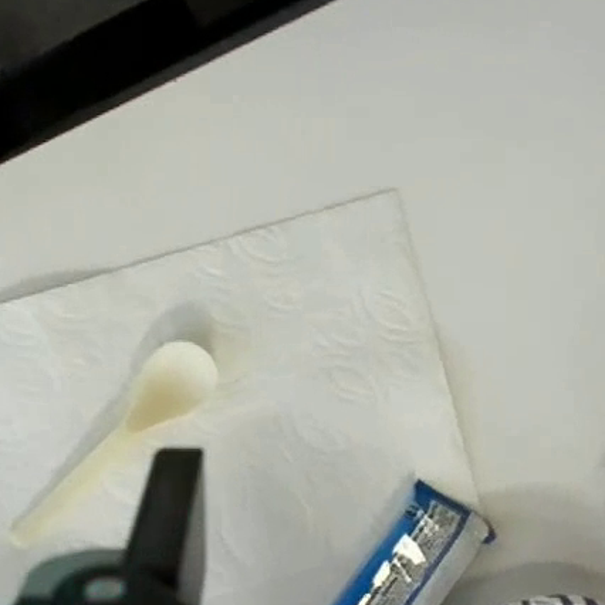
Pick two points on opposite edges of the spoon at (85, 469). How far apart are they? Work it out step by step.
Physical size ≈ 14.4 cm
Edges: (14, 541), (205, 350)
Apparent size = √((205 - 14)² + (541 - 350)²) = 270 px
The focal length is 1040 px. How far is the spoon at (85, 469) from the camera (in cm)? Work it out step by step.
Depth = focal length × physical size / apparent size = 1040 × 14.4 / 270 = 55.5 cm
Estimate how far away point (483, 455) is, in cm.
54.2
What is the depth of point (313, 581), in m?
0.555
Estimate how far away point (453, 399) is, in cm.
53.7
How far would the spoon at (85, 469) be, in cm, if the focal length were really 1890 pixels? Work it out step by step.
Depth = focal length × physical size / apparent size = 1890 × 14.4 / 270 = 100.8 cm
